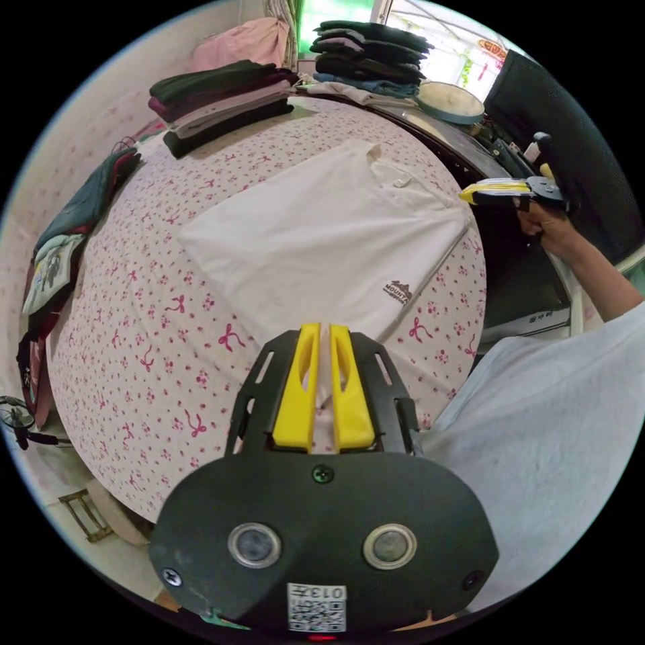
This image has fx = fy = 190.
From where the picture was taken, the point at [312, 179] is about 23.1 cm away.
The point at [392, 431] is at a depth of 6.1 cm.
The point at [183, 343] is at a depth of 17.2 cm.
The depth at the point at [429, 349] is 19.1 cm.
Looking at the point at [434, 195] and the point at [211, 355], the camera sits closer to the point at [211, 355].
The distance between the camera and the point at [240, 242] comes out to 20.1 cm.
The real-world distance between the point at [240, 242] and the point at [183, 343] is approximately 13.4 cm.
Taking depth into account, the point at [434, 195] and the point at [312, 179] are 20.4 cm apart.
